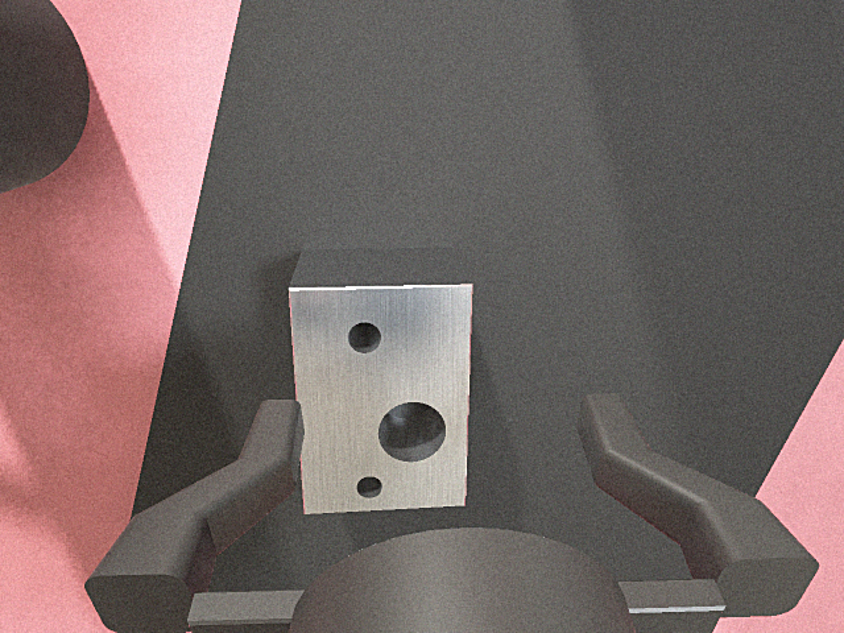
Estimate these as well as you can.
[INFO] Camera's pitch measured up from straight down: 20 degrees
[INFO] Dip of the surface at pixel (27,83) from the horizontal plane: 90 degrees
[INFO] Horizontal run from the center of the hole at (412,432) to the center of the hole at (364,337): 1.4 inches
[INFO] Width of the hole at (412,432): 0.8 inches
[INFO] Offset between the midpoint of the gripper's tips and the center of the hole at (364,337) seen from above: 0.7 inches
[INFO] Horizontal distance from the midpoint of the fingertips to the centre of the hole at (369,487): 1.9 inches
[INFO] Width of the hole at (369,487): 0.3 inches
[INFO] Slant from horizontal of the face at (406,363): 0 degrees
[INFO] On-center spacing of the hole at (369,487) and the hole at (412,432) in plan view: 0.9 inches
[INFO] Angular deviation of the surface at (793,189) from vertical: 90 degrees
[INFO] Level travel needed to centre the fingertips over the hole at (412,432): 1.1 inches
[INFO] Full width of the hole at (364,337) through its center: 0.4 inches
